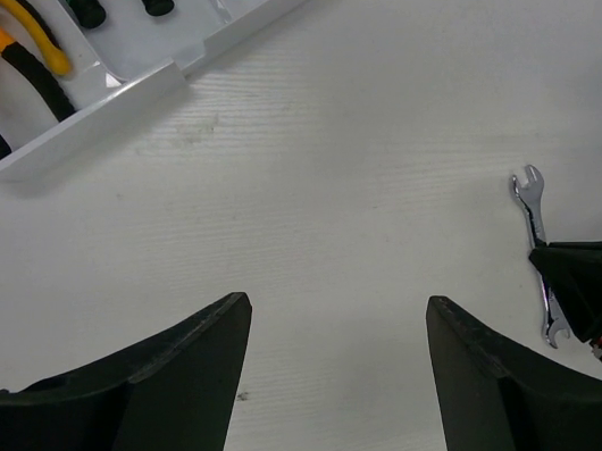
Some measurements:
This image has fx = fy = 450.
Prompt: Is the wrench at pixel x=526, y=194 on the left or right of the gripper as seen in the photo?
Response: right

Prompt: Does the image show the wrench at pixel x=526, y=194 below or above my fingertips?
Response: above

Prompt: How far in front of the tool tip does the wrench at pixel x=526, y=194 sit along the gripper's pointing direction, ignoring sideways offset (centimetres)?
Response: 17.8 cm

